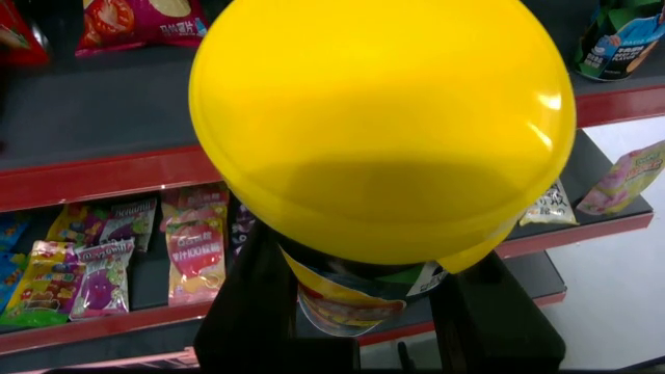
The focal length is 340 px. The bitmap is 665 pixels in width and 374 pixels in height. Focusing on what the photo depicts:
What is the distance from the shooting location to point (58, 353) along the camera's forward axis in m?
0.680

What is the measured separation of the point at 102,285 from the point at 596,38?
0.833 m

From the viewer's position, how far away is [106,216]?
0.725 metres

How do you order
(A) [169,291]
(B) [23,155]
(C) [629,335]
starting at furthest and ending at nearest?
(C) [629,335], (A) [169,291], (B) [23,155]

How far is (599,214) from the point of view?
2.523 feet

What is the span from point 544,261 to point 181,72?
1193 mm

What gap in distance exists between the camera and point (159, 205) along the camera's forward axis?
74.0 centimetres

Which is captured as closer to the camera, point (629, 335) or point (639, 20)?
point (639, 20)

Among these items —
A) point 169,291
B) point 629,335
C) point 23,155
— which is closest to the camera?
point 23,155

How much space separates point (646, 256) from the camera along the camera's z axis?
49.14 inches

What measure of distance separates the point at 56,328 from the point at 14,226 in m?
0.268

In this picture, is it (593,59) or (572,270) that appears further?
(572,270)

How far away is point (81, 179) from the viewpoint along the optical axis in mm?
308

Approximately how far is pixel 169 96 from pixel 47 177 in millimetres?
135

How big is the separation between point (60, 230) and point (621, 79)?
0.964 m

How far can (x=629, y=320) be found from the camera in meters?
1.127

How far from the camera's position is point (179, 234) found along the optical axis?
0.669 metres

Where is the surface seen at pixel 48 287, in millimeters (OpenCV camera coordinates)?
(-542, 176, 635)

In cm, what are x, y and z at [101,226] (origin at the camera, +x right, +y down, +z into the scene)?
(-49.2, 7.0, 70.9)

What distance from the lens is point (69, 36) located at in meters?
0.428

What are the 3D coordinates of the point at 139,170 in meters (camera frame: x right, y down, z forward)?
(-0.180, -0.021, 0.311)

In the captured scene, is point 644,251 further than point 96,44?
Yes

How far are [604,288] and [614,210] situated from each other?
1.939 ft
